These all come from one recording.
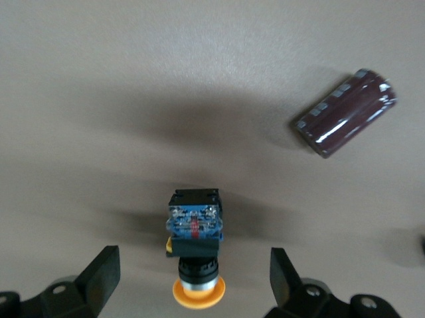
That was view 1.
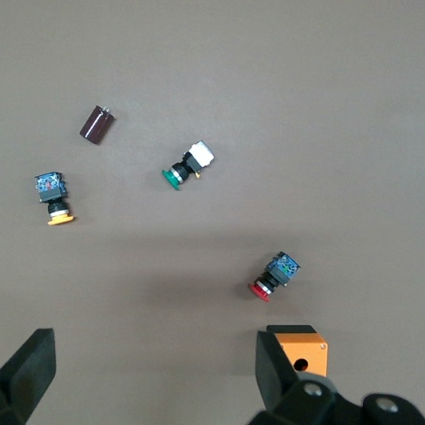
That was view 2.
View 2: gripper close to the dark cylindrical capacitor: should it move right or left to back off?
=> right
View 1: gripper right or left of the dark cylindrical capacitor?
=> left
